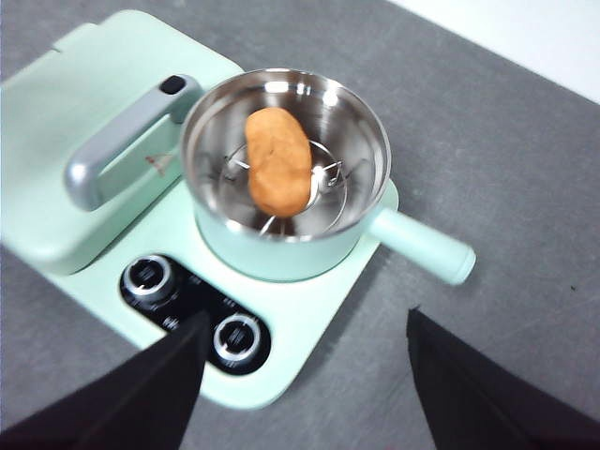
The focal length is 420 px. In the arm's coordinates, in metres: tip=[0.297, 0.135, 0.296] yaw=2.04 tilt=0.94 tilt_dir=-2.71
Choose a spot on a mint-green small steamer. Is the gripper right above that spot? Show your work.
Mint-green small steamer: at (282, 254)
Going straight down, the gripper lands at: (287, 435)
Error right in the image ≈ -0.010 m
Error up in the image ≈ 0.102 m
Image right, in the arm's axes = (cos(yaw), sin(yaw)) = (cos(2.04), sin(2.04)) = (-0.452, 0.892)
Image up, in the arm's axes = (-sin(yaw), cos(yaw)) = (-0.892, -0.452)
Move = error right × image right + error up × image up = -0.010 × (-0.452, 0.892) + 0.102 × (-0.892, -0.452) = (-0.086, -0.055) m
Target = tip + move = (0.297, 0.135) + (-0.086, -0.055) = (0.211, 0.080) m
Length of the move = √((-0.086)² + (-0.055)²) = 0.102 m
Lined up (within 0.02 m)? 0.102 ≥ 0.02, so no
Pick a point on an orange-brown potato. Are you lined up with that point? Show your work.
Orange-brown potato: at (278, 162)
Going straight down, the gripper lands at: (287, 435)
Error right in the image ≈ -0.016 m
Error up in the image ≈ 0.162 m
Image right, in the arm's axes = (cos(yaw), sin(yaw)) = (cos(2.04), sin(2.04)) = (-0.452, 0.892)
Image up, in the arm's axes = (-sin(yaw), cos(yaw)) = (-0.892, -0.452)
Move = error right × image right + error up × image up = -0.016 × (-0.452, 0.892) + 0.162 × (-0.892, -0.452) = (-0.137, -0.087) m
Target = tip + move = (0.297, 0.135) + (-0.137, -0.087) = (0.160, 0.048) m
Length of the move = √((-0.137)² + (-0.087)²) = 0.162 m
Lined up (within 0.02 m)? 0.162 ≥ 0.02, so no
